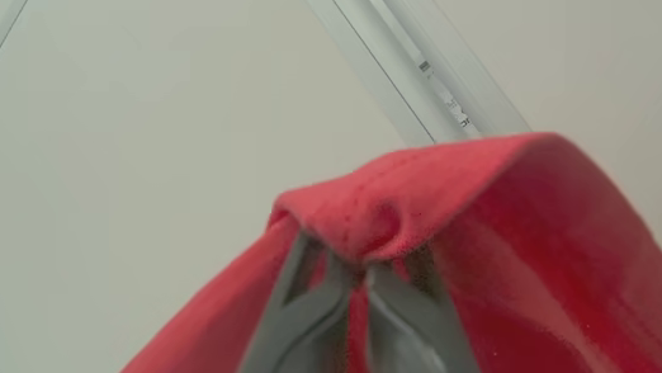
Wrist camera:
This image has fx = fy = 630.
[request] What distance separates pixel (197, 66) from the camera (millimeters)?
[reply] around 535 millimeters
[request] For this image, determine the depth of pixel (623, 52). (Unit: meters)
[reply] around 0.349 meters
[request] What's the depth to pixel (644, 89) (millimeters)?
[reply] around 345 millimeters
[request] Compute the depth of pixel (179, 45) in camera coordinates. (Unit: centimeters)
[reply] around 54.4 centimeters
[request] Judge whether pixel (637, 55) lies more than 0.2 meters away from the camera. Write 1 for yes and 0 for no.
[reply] 1
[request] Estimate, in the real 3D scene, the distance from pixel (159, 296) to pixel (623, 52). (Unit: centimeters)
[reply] around 45.8 centimeters
